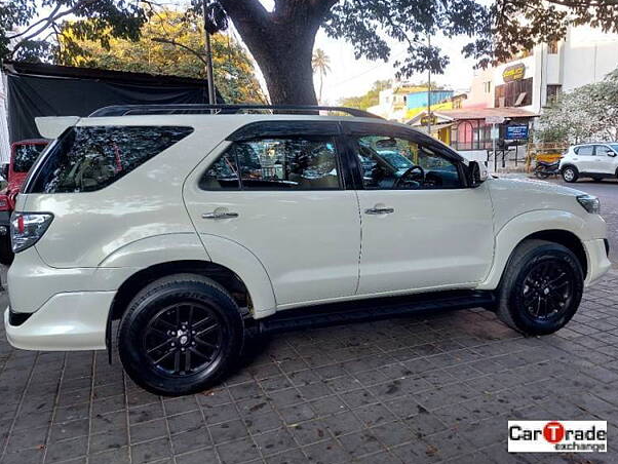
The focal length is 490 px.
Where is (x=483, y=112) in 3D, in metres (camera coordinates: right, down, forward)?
(11.78, -8.09, 33.12)

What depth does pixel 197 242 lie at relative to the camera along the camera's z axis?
10.7ft

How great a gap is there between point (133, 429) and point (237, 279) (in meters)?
1.16

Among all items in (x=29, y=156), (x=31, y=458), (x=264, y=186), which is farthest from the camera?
(x=29, y=156)

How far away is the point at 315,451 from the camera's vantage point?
2.72 m

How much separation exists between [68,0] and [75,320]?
8.21 metres

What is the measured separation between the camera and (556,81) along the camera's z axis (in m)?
30.8

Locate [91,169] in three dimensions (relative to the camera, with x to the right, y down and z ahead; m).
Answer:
(-1.41, -0.40, 3.19)

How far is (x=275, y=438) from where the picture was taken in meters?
2.84

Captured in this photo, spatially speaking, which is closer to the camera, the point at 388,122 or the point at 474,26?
the point at 388,122

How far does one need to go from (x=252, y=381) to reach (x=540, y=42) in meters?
10.6

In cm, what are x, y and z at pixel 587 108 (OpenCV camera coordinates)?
(1342, -596, 2354)

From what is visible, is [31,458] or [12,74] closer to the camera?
[31,458]

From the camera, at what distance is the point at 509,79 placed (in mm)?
35011

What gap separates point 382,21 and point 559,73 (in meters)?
26.1

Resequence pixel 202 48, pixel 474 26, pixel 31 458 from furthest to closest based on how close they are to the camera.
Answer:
pixel 202 48 > pixel 474 26 > pixel 31 458

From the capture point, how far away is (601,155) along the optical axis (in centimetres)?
1787

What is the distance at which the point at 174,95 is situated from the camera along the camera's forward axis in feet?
33.6

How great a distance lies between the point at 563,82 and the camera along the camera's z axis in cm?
3073

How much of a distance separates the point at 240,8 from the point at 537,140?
22.7 m

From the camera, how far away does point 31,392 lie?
3495 millimetres

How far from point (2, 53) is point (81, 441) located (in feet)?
24.9

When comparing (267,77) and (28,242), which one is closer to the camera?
(28,242)
